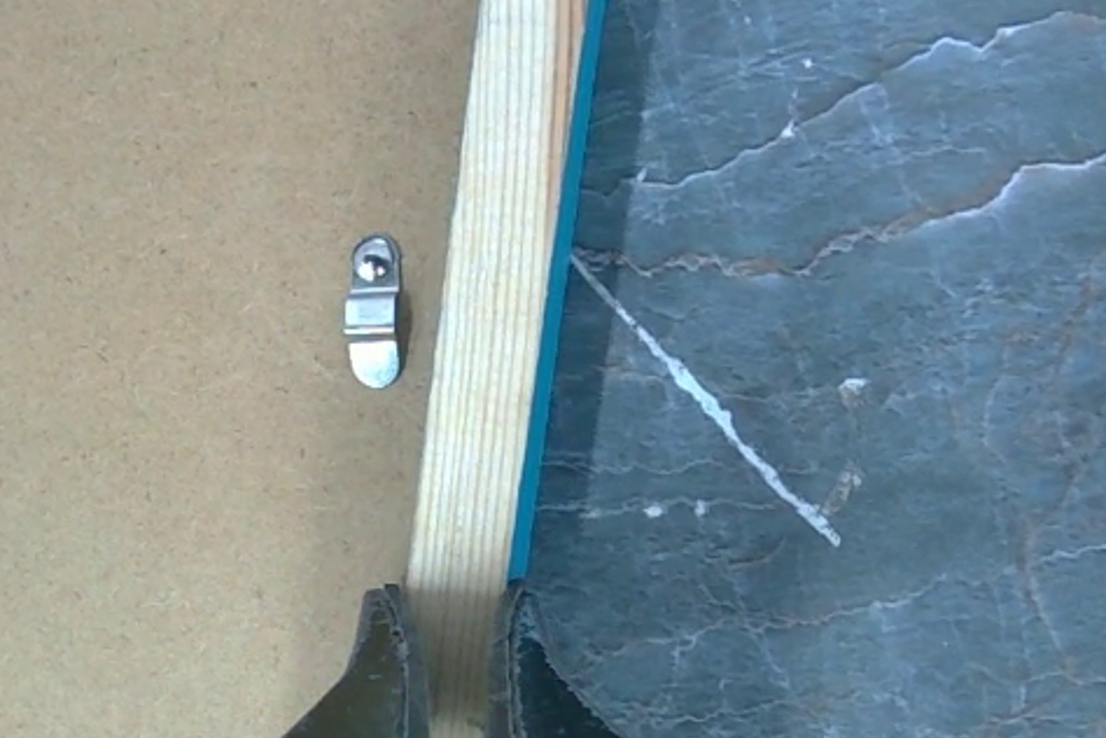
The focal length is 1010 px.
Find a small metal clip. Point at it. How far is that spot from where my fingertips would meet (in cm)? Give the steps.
Where the fingertips would meet: pixel (464, 615), depth ≈ 15.0 cm
Small metal clip: pixel (374, 258), depth ≈ 15.5 cm
Forward = object depth − fingertip depth = 15.5 − 15.0 = 0.5 cm
Right of the fingertips ≈ -1.4 cm
Down from the fingertips ≈ -5.4 cm
Straight-line distance = √(forward² + right² + down²) = √(0.5² + (-1.4)² + (-5.4)²) = 5.6 cm
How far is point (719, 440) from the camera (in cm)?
15.5
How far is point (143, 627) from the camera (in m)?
0.167
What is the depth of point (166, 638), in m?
0.167
